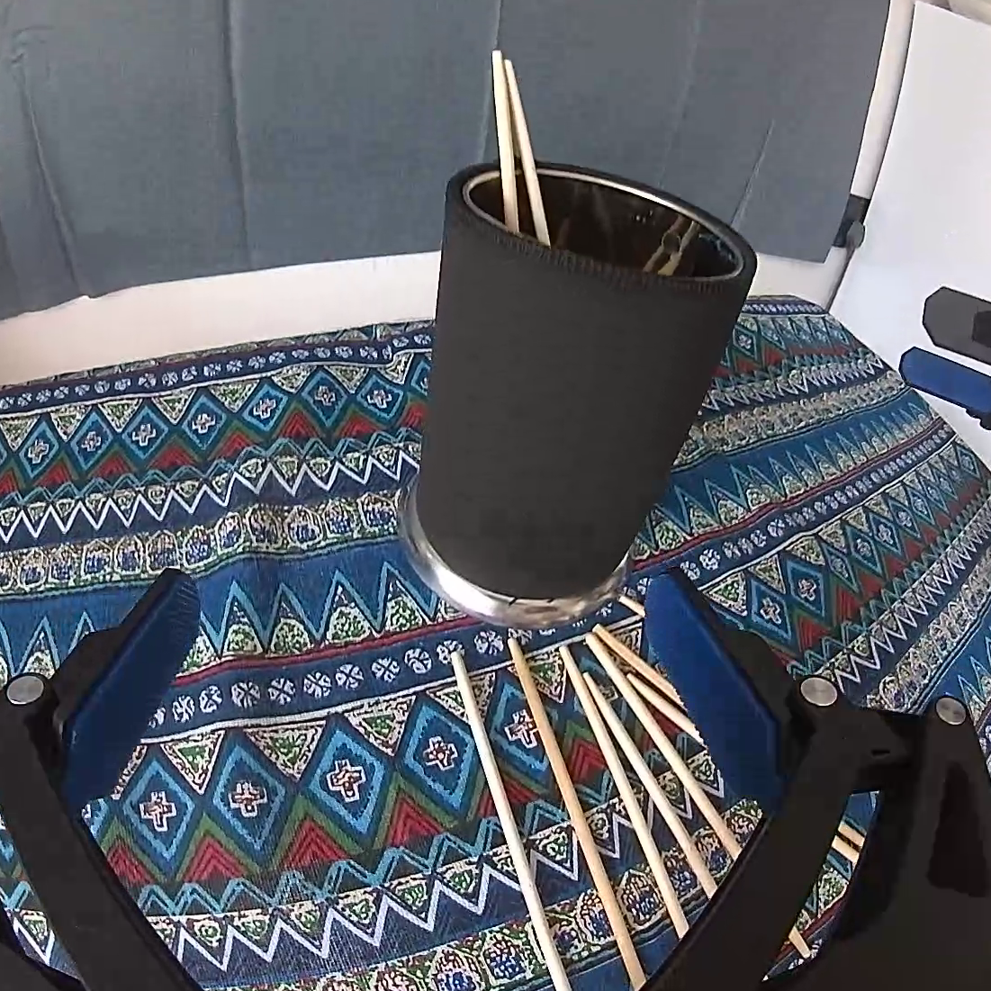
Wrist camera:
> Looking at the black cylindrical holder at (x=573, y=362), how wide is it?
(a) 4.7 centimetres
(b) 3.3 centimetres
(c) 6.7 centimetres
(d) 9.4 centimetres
d
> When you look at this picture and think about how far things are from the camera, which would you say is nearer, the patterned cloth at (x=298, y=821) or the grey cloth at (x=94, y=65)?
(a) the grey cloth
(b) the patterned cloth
b
